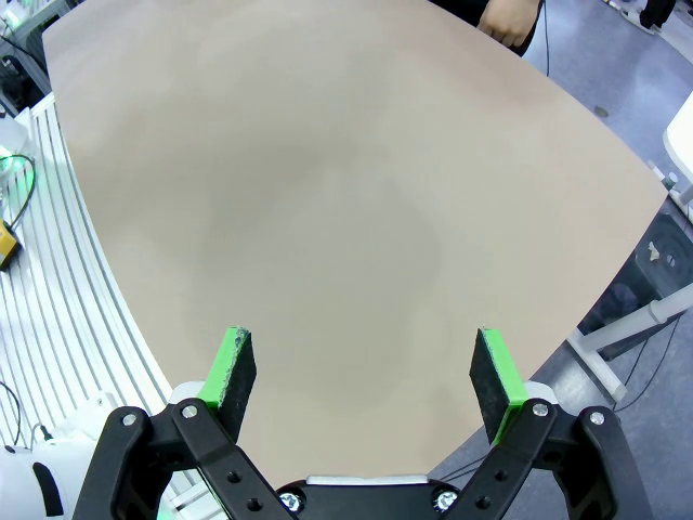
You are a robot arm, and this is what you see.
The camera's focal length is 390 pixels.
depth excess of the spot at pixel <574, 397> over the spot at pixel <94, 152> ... 66 cm.
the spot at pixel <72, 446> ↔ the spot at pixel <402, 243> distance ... 46 cm.
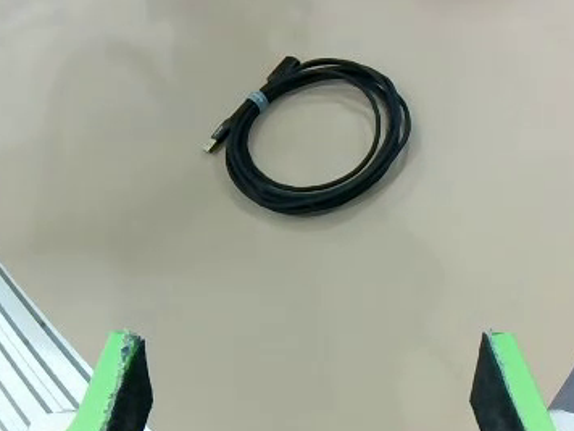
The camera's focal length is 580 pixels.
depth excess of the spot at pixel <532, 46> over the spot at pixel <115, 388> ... 37 cm.
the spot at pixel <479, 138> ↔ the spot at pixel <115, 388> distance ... 40 cm.
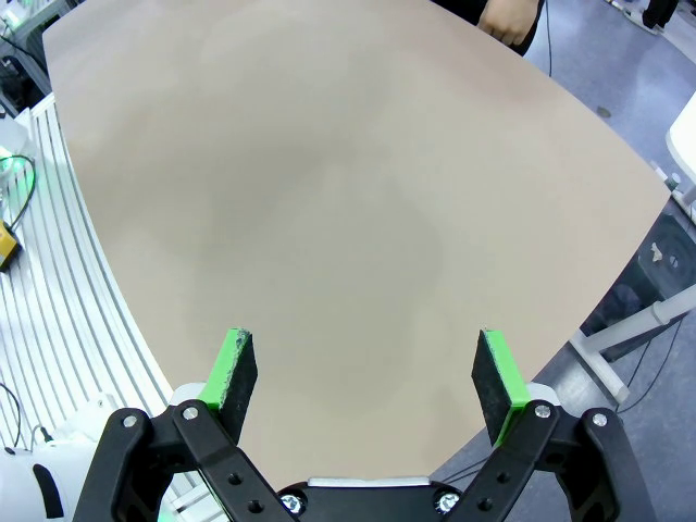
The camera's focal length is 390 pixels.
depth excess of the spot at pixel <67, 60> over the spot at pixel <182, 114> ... 10 cm.
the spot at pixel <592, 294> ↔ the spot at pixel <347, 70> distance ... 40 cm.
